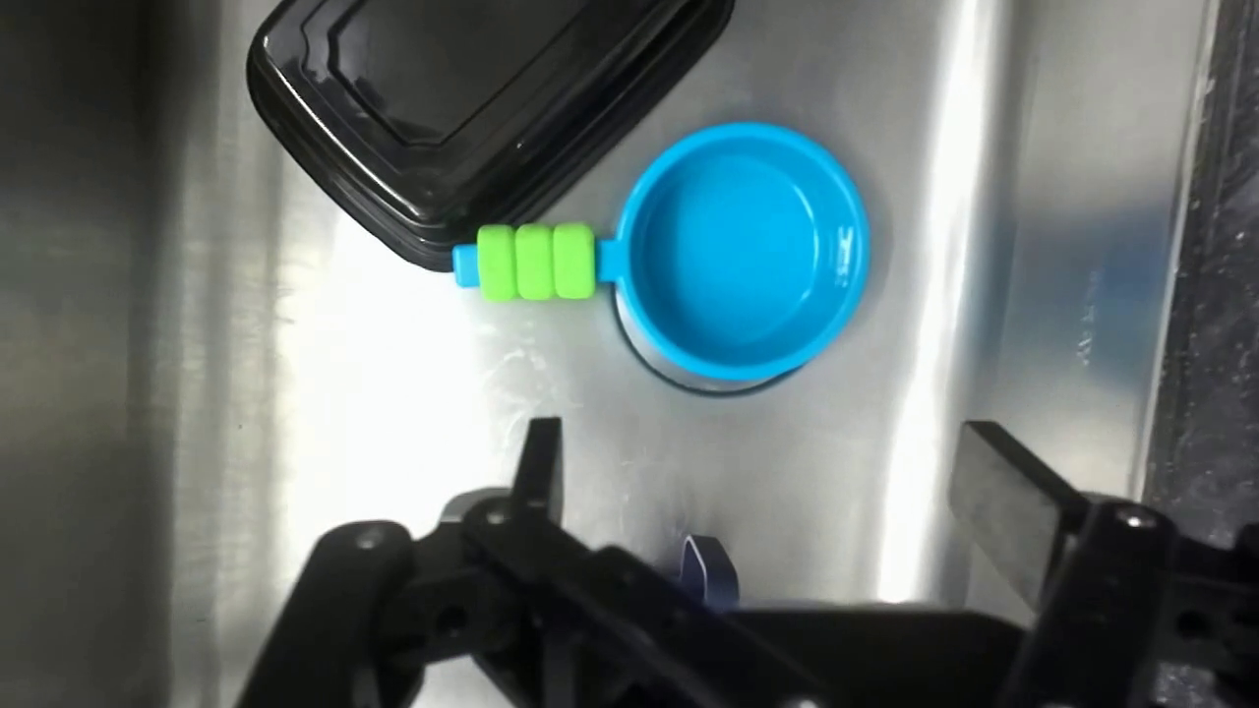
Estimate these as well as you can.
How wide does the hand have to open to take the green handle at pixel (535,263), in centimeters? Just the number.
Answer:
3.3
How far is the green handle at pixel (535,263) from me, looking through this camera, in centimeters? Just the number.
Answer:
32.2
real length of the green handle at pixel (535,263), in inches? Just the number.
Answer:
2.5
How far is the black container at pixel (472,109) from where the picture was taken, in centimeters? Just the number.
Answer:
30.0
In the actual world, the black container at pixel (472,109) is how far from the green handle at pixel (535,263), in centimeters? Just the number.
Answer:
6.9
